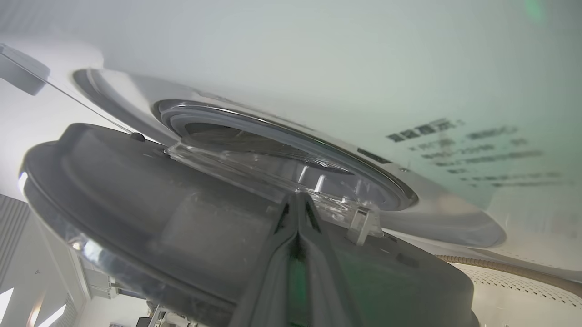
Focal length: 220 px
In camera coordinates, the spot at [532, 301] has a depth of 35.8 cm.
